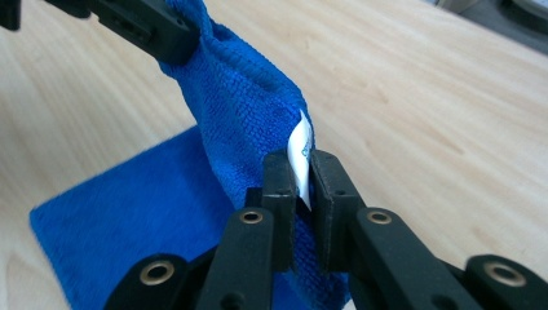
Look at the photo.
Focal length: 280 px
What depth would a depth sensor at the camera report for the table located at (419, 97) in inches?
9.9 inches, roughly.
What depth would a depth sensor at the camera report for the point at (251, 151) in inches?
4.1 inches, roughly.
What depth would a depth sensor at the camera report for the cloth located at (239, 97) in inches?
4.2 inches, roughly.
What depth would a depth sensor at the camera report for the point at (207, 226) in inches?
7.0 inches, roughly.
